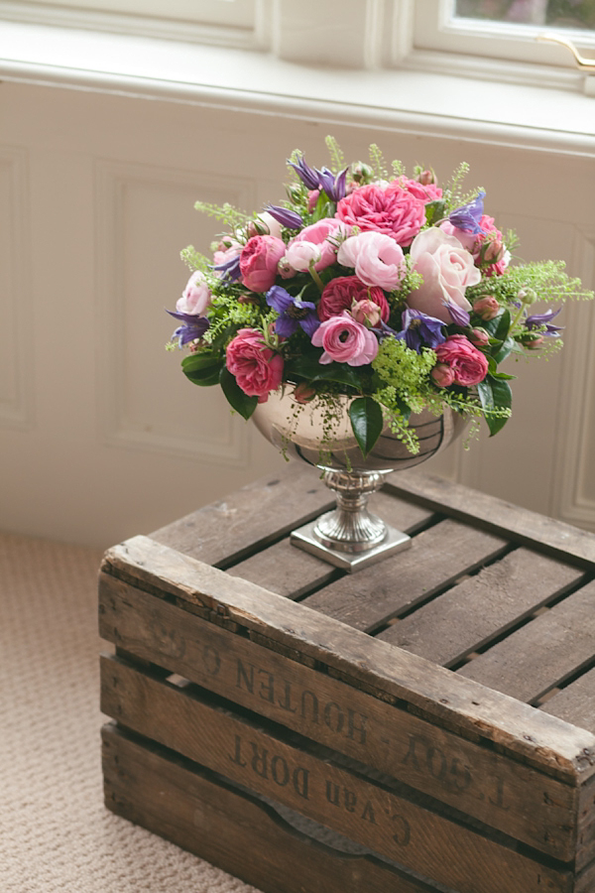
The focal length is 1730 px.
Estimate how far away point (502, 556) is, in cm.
162.8
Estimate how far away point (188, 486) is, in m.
2.070
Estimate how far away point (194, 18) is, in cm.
197.8
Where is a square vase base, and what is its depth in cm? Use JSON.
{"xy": [349, 558], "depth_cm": 157.5}
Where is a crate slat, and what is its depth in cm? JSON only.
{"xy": [483, 607], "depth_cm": 152.8}
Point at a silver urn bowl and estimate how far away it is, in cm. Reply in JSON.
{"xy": [349, 470], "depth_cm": 150.3}
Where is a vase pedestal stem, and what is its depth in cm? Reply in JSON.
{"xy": [350, 524], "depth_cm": 159.4}
